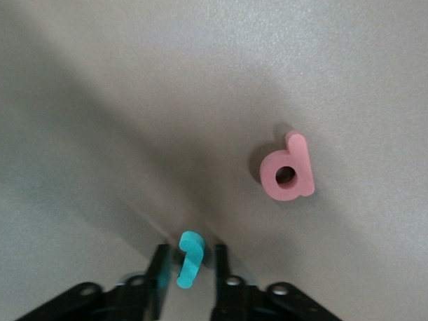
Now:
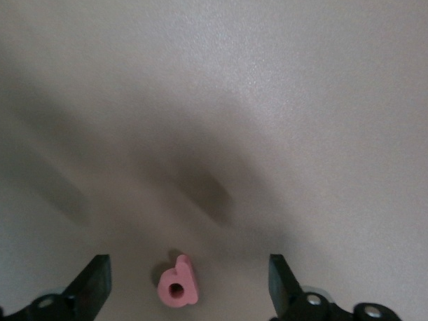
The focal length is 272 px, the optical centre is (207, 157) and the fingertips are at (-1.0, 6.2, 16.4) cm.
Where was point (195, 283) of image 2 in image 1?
[311, 167]
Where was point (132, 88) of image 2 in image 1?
out of view
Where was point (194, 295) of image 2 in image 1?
[310, 183]
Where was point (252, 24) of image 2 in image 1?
out of view
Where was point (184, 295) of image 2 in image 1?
[297, 183]
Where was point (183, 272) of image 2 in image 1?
[297, 150]
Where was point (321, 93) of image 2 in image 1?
out of view
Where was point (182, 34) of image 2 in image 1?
out of view
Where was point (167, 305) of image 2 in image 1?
[273, 199]
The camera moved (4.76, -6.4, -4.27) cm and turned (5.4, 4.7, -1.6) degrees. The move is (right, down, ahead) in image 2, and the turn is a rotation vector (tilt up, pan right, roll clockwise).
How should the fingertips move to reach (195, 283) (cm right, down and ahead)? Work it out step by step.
Same point in image 1: (311, 167)
Lens distortion: small
Without the rotation = (311, 167) rotated by (-5.4, -4.7, 1.6) degrees = (286, 195)
Shift in x = 286 - 195 = 91 px
Pixels from centre = 286 - 207 = 79 px
Depth = (focal length * move right - pixels from centre * move ahead) / shift = (272 * 4.76 - 79 * (-4.27)) / 91 = (1294.72 - (-337.33)) / 91 = 1632.05 / 91 = 17.9 cm
Right of the camera = (x - centre x) * depth / focal length = (195 - 207) * 17.9 / 272 = -0.8 cm
Down from the camera = (y - centre y) * depth / focal length = (283 - 157) * 17.9 / 272 = 8.3 cm
From the fingertips = (right, down, depth) - fingertips = (-0.8, 8.3, 17.9) - (-1.0, 6.2, 16.4) = (0.2, 2.1, 1.5) cm
Between the fingers? no
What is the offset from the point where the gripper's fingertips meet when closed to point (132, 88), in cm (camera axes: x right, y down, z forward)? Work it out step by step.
Same point in image 1: out of view, so can't triangulate
Depth ~ 15.9 cm
Right of the camera = (x - centre x) * depth / focal length = (132 - 207) * 15.9 / 272 = -4.4 cm
Down from the camera = (y - centre y) * depth / focal length = (88 - 157) * 15.9 / 272 = -4.0 cm
From the fingertips = (right, down, depth) - fingertips = (-4.4, -4.0, 15.9) - (-1.0, 6.2, 16.4) = (-3.4, -10.2, -0.5) cm
Between the fingers? no
